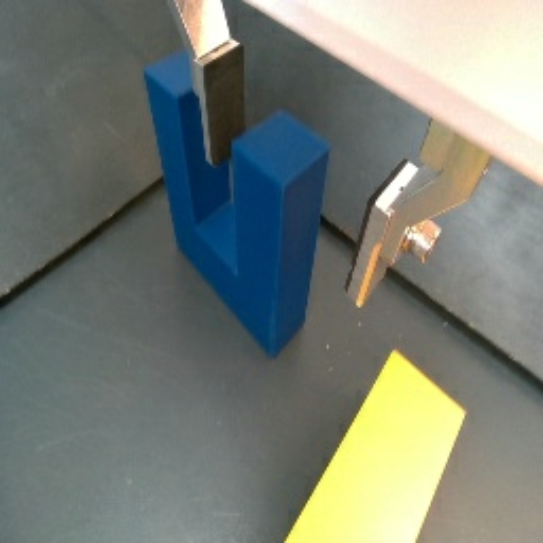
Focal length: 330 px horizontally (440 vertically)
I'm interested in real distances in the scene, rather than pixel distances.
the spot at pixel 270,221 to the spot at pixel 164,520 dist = 11.9 centimetres
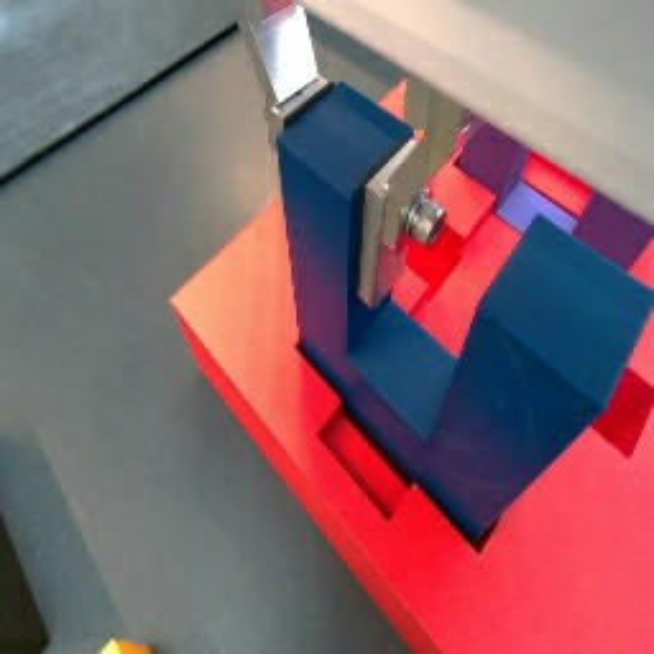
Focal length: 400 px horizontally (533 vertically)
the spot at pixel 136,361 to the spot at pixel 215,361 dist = 9.0 centimetres
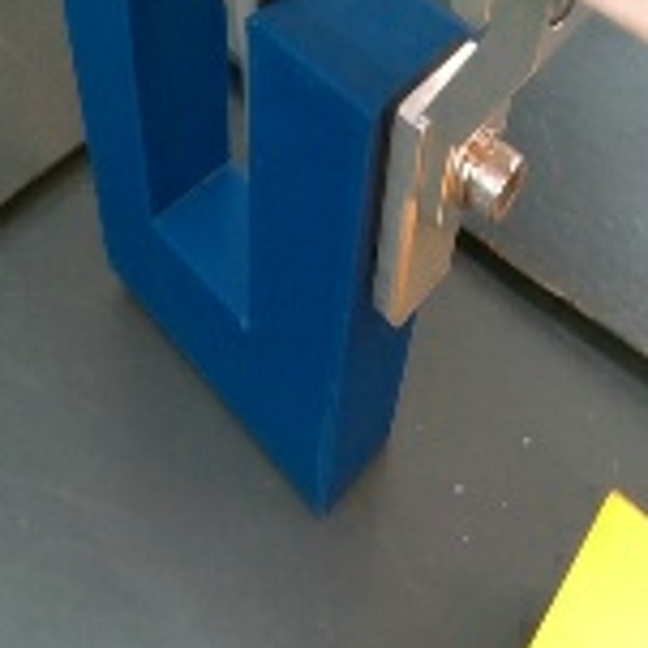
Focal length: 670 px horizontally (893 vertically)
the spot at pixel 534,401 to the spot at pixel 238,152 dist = 13.4 centimetres
